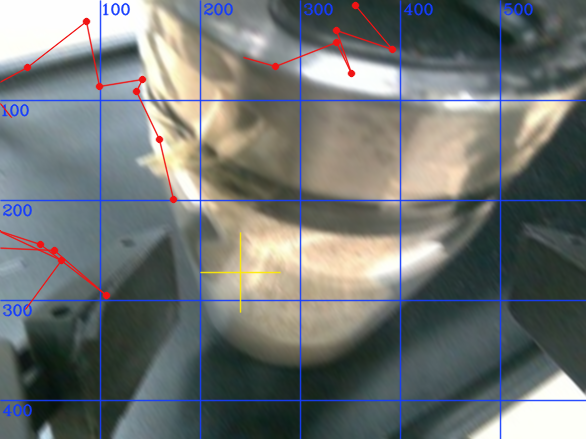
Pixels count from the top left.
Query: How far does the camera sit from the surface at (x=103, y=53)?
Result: around 0.182 m
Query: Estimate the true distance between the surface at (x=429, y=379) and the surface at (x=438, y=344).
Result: around 0.012 m
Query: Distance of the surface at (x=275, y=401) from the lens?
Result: around 0.118 m
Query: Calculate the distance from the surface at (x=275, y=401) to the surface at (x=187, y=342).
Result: around 0.032 m
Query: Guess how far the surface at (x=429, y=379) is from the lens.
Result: around 0.125 m
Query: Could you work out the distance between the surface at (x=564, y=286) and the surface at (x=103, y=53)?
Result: around 0.197 m
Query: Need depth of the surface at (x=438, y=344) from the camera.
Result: around 0.131 m
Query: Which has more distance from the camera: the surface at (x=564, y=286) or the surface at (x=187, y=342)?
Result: the surface at (x=187, y=342)
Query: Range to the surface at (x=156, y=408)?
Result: around 0.115 m
